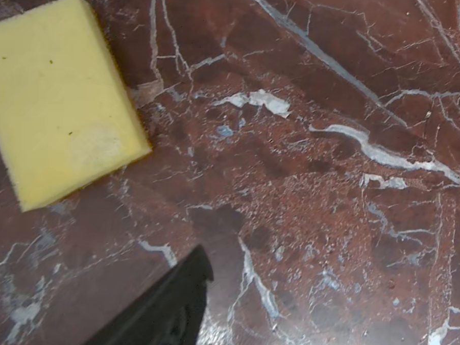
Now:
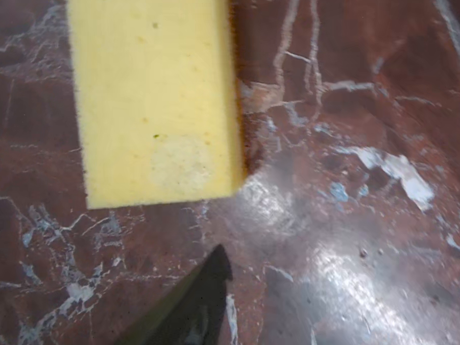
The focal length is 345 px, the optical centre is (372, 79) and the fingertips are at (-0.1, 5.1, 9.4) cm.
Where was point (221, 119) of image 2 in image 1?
[119, 103]
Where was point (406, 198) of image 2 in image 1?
[273, 115]
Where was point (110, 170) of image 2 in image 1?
[36, 174]
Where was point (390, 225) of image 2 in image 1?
[268, 137]
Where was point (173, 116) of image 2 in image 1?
[80, 115]
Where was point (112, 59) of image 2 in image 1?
[20, 96]
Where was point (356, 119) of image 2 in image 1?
[220, 80]
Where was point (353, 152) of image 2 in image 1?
[226, 101]
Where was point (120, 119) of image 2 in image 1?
[36, 134]
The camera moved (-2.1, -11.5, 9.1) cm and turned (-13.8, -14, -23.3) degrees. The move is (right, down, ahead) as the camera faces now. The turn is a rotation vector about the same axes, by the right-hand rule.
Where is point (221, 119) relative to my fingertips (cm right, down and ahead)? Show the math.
Same point in image 1: (119, 103)
Lens distortion: small
With the camera's turn undone = (119, 103) rotated by (13.8, 14, 23.3) degrees = (247, -54)
Disparity in y = -54 - 119 = -173 px
Pixels from centre = -54 - 79 = -133 px
Depth = (focal length * move down - pixels from centre * move ahead) / disparity = (345 * (-11.5) - (-133) * 9.1) / (-173) = (-3967.5 - (-1210.3)) / (-173) = -2757.2 / (-173) = 15.9 cm
Right of the camera = (x - centre x) * depth / focal length = (221 - 372) * 15.9 / 345 = -7.0 cm
Down from the camera = (y - centre y) * depth / focal length = (119 - 79) * 15.9 / 345 = 1.8 cm
Offset = (right, down, depth) - fingertips = (-7.0, 1.8, 15.9) - (-0.1, 5.1, 9.4) = (-6.9, -3.3, 6.5) cm
Between the fingers? no
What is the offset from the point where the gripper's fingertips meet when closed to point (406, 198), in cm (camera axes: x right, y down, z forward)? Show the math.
Same point in image 1: (273, 115)
Lens distortion: small
With the camera's turn undone = (273, 115) rotated by (13.8, 14, 23.3) degrees = (368, 9)
Disparity in y = 9 - 198 = -189 px
Pixels from centre = 9 - 79 = -70 px
Depth = (focal length * move down - pixels from centre * move ahead) / disparity = (345 * (-11.5) - (-70) * 9.1) / (-189) = (-3967.5 - (-637)) / (-189) = -3330.5 / (-189) = 17.6 cm
Right of the camera ~ 1.7 cm
Down from the camera ~ 5.7 cm
Offset = (right, down, depth) - fingertips = (1.7, 5.7, 17.6) - (-0.1, 5.1, 9.4) = (1.8, 0.6, 8.2) cm
Between the fingers? no
